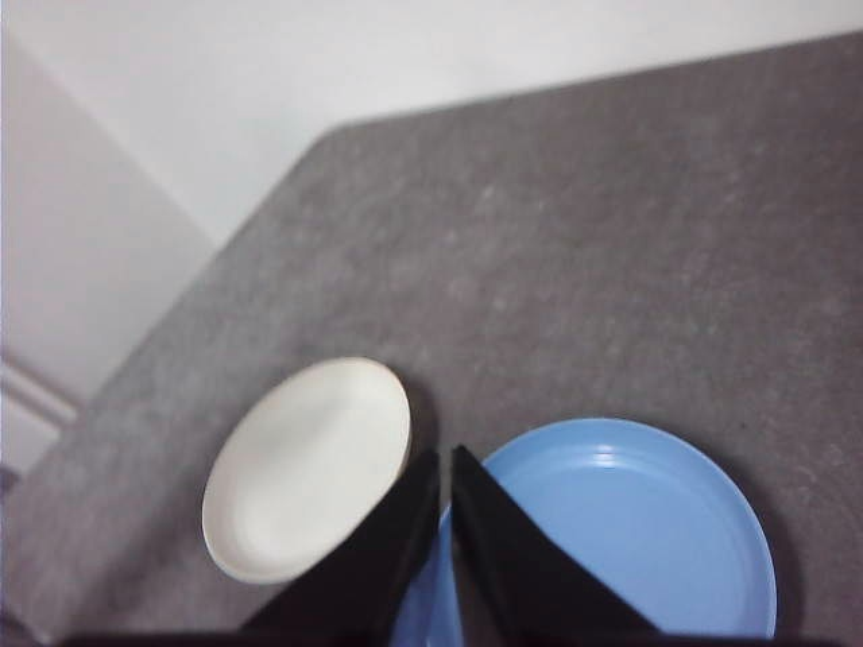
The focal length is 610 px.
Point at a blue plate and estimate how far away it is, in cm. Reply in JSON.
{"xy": [625, 495], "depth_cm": 38.5}
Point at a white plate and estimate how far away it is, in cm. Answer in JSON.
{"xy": [316, 452], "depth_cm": 53.1}
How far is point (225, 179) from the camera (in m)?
1.300
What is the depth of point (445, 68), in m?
0.835
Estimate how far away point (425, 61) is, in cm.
84.0
